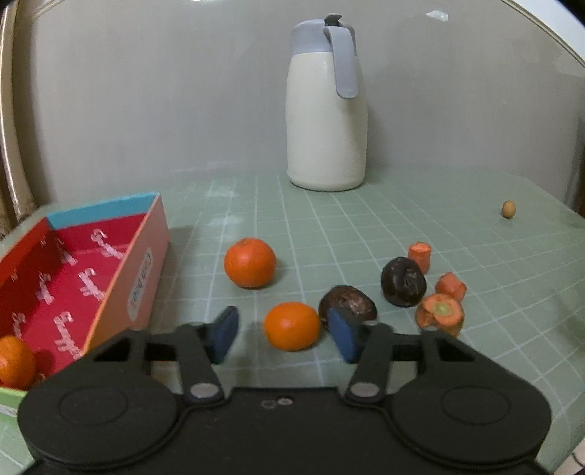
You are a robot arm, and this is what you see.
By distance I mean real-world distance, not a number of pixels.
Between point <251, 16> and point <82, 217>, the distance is 0.449 metres.
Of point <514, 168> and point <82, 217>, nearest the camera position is point <82, 217>.
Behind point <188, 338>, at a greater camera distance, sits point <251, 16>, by 0.286 metres.
